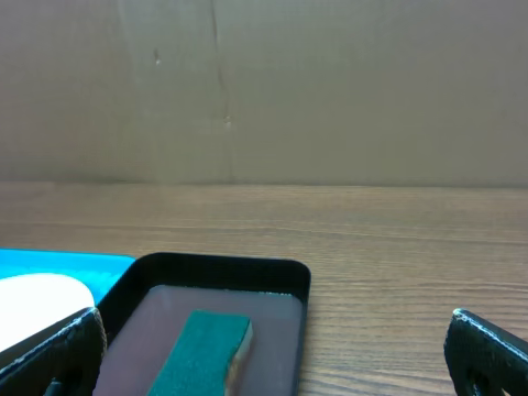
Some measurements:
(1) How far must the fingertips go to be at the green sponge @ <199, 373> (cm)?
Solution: 19.3
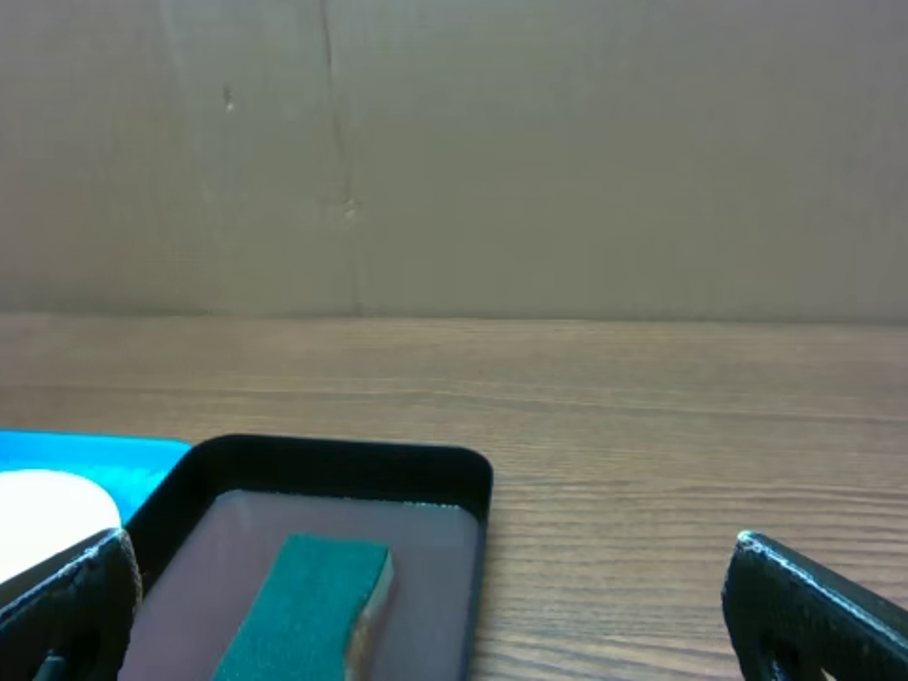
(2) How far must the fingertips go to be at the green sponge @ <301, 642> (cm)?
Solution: 19.3
